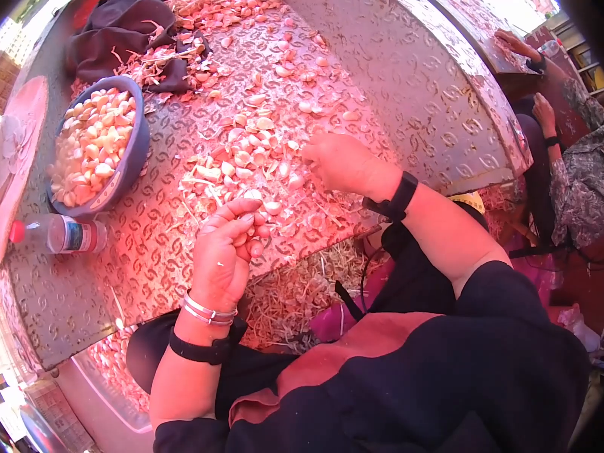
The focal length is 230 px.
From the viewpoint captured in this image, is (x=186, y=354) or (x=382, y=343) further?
(x=382, y=343)

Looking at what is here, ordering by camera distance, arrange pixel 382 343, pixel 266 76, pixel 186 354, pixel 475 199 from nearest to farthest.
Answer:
pixel 186 354
pixel 382 343
pixel 266 76
pixel 475 199

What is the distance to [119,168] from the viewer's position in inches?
10.18

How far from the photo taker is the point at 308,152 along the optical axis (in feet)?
1.043

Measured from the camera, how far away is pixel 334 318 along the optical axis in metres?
0.610

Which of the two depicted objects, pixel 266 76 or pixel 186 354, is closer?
pixel 186 354

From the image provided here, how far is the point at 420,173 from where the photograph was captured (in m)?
0.357

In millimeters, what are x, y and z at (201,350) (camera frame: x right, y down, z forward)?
(-109, 136, 212)

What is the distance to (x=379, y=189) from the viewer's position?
0.274 meters

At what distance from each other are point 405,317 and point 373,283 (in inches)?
18.42

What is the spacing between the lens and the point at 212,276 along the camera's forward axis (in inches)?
8.57

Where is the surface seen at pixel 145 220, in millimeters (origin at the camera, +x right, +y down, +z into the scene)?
(-283, -13, 355)

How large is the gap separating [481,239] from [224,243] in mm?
304

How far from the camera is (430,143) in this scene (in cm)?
30.0

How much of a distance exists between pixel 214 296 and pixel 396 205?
0.235 metres

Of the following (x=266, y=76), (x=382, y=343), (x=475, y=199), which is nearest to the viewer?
(x=382, y=343)

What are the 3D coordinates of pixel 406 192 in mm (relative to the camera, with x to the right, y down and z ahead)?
(128, -42, 261)

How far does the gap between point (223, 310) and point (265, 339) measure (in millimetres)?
553

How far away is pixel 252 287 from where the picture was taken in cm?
68.6

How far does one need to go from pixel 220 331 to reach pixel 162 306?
0.201m

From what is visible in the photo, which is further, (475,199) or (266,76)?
(475,199)

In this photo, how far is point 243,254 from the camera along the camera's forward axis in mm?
281

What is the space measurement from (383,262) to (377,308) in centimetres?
33.9
